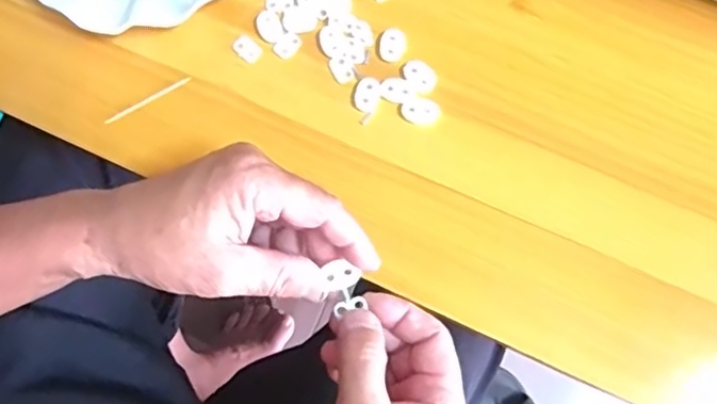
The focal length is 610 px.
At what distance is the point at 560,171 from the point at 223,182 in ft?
0.76

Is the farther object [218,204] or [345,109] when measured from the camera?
[345,109]

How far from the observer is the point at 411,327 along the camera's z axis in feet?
1.09

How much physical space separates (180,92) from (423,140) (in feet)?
0.54

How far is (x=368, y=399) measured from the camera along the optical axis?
0.964 ft

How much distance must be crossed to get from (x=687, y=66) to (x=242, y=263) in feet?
1.05

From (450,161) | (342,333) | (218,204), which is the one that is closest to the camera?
(218,204)

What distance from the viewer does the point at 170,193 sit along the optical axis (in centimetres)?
28.7

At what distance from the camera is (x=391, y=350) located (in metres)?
0.34

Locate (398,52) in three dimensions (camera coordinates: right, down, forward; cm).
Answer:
(2.6, -10.0, 41.1)

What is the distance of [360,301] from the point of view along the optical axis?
336mm

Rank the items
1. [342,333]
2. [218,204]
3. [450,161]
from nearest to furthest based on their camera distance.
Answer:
[218,204]
[342,333]
[450,161]

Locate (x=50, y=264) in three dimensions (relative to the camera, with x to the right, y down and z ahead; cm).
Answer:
(-15.1, 3.1, 28.8)

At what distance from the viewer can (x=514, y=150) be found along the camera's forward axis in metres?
0.41

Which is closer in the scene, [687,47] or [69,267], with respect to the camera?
[69,267]

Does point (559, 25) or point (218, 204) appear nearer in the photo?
point (218, 204)

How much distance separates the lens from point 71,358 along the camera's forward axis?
0.42 meters

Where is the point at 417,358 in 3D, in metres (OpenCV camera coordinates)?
(0.031, 0.084, 0.331)

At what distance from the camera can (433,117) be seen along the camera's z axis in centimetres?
40.0

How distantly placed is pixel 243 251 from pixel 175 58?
0.604ft

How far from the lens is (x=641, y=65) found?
0.42m

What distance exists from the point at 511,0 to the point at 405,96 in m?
0.10

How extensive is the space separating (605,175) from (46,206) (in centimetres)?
33.8
